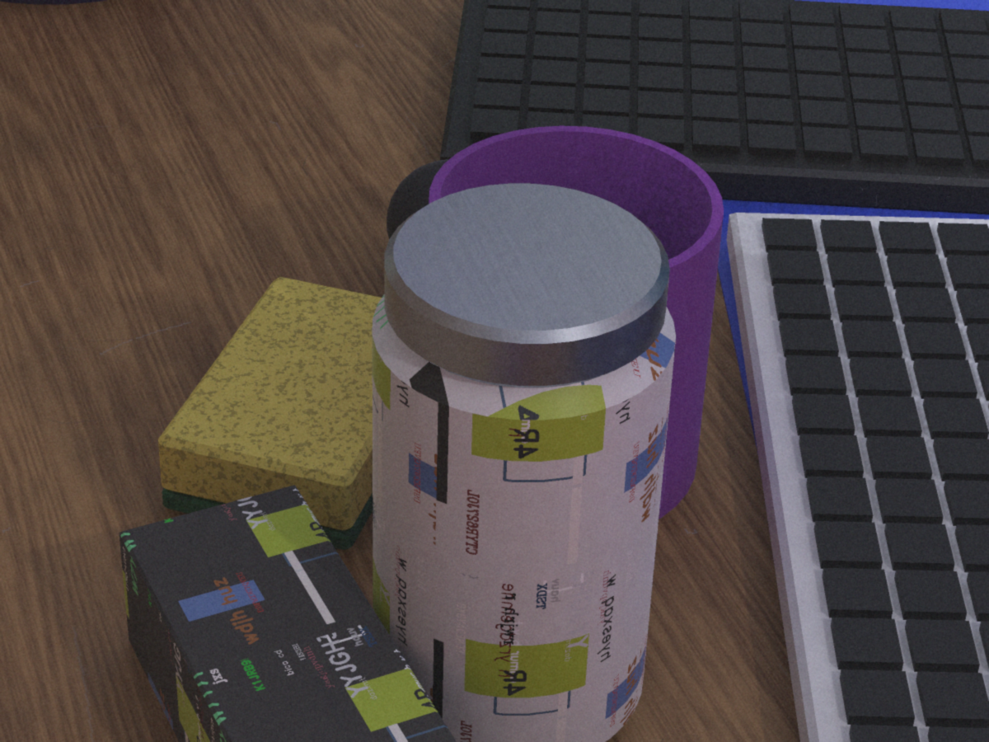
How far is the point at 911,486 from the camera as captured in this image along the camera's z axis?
1.995 feet

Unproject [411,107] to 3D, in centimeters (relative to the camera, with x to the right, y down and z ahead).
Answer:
(-3.0, -9.6, 80.6)

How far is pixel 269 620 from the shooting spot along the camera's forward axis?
52.8 centimetres

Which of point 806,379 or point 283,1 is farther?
point 283,1

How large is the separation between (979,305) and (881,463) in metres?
0.089

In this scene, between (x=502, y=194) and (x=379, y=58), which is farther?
(x=379, y=58)

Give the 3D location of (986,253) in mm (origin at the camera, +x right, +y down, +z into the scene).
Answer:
(156, -37, 706)

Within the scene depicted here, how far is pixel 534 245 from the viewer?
0.491 m

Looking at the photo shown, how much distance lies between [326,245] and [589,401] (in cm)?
27.0

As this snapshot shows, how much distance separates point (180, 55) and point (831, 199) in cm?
25.3

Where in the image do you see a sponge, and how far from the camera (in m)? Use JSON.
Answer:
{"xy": [283, 411], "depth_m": 0.615}

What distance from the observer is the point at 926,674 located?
0.548 metres

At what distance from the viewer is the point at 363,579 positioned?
598 mm

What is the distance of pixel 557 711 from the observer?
52.7 centimetres

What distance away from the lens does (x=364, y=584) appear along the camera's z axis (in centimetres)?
59.6

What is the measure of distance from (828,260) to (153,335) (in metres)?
0.213

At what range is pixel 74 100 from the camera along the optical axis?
0.802 metres

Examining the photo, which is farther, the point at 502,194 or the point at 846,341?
the point at 846,341
